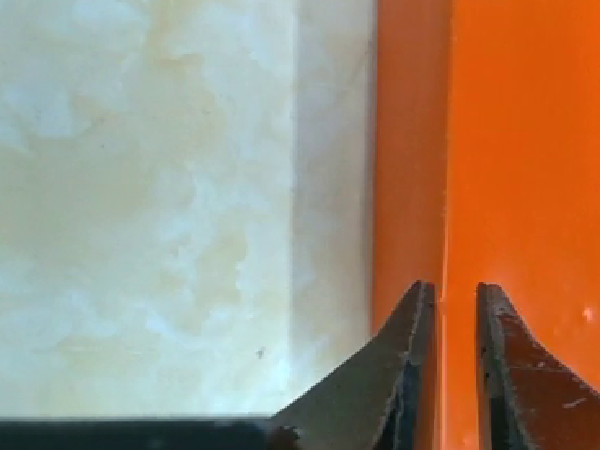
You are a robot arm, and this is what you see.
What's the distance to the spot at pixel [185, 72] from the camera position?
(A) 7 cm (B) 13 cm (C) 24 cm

(C)

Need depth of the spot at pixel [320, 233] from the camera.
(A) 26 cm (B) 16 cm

(A)

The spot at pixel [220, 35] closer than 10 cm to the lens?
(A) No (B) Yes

(A)

